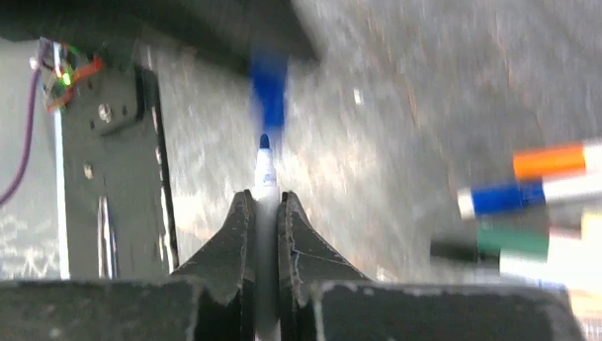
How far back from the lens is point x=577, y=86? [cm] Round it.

Somewhere near 23cm.

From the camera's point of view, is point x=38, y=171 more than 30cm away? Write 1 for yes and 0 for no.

1

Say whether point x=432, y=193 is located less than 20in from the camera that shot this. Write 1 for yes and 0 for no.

1

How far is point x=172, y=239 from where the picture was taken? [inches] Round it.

That's 13in.

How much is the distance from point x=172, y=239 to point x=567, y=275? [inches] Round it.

Roughly 10in.

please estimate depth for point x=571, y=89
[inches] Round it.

About 9in from the camera.

